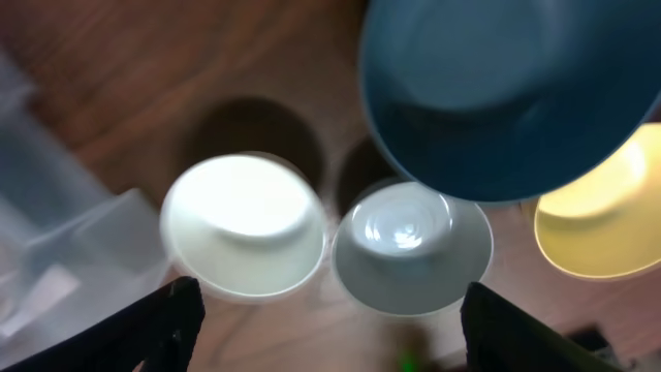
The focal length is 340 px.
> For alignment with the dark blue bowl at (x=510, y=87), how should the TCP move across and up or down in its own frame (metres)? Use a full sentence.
It's 0.133m to the right and 0.035m up in the gripper's frame.
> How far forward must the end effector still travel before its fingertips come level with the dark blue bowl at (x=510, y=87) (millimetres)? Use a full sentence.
The fingertips would come level with the dark blue bowl at (x=510, y=87) after a forward move of 181mm.
